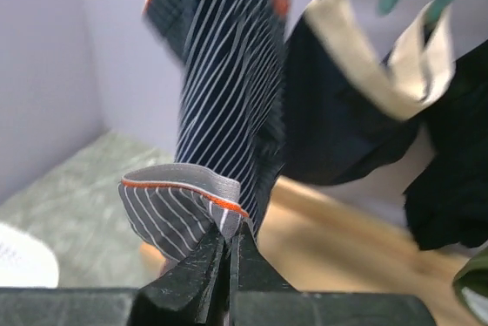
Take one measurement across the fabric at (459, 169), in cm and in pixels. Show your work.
Actual size ≈ 21.9 cm
Endpoints: (459, 59), (459, 242)
Size in the image = 242 - 59 = 183 px
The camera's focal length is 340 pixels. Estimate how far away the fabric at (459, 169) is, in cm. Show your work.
Depth = focal length × actual size / size in the image = 340 × 21.9 / 183 = 40.7 cm
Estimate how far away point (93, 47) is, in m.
0.620
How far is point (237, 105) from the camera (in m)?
0.251
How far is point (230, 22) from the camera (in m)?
0.230
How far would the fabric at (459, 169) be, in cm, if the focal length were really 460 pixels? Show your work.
Depth = focal length × actual size / size in the image = 460 × 21.9 / 183 = 55.0 cm
